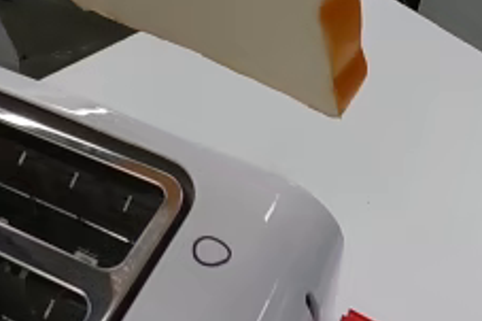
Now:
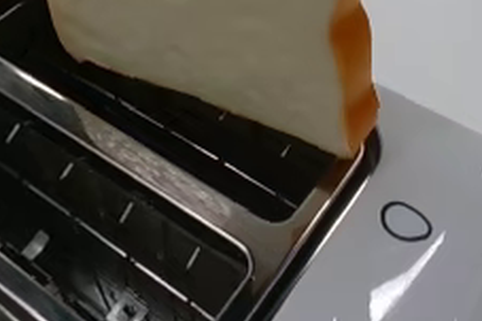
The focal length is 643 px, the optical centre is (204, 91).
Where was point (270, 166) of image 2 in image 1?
[120, 219]
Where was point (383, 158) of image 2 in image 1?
[195, 203]
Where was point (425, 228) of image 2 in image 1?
[226, 254]
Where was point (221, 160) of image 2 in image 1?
[81, 219]
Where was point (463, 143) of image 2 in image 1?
[258, 181]
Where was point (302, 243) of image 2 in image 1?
[133, 281]
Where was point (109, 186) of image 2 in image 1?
out of view
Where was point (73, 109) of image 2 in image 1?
out of view
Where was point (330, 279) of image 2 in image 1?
[152, 307]
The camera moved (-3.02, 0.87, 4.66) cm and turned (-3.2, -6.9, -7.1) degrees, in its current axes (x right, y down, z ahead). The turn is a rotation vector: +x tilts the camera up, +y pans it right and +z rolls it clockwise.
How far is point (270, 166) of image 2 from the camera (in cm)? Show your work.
In image 1: (120, 219)
Lens distortion: small
Without the rotation = (120, 219) rotated by (3.2, 6.9, 7.1) degrees = (185, 175)
Shift in x = 185 - 270 = -85 px
Pixels from centre = 185 - 204 = -19 px
Depth = (focal length * move right - pixels from centre * move ahead) / shift = (643 * (-3.02) - (-19) * 4.66) / (-85) = (-1941.86 - (-88.54)) / (-85) = -1853.32 / (-85) = 21.8 cm
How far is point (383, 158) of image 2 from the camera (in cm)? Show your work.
In image 1: (195, 203)
Lens distortion: small
Without the rotation = (195, 203) rotated by (3.2, 6.9, 7.1) degrees = (261, 170)
Shift in x = 261 - 383 = -122 px
Pixels from centre = 261 - 204 = 57 px
Depth = (focal length * move right - pixels from centre * move ahead) / shift = (643 * (-3.02) - 57 * 4.66) / (-122) = (-1941.86 - 265.62) / (-122) = -2207.48 / (-122) = 18.1 cm
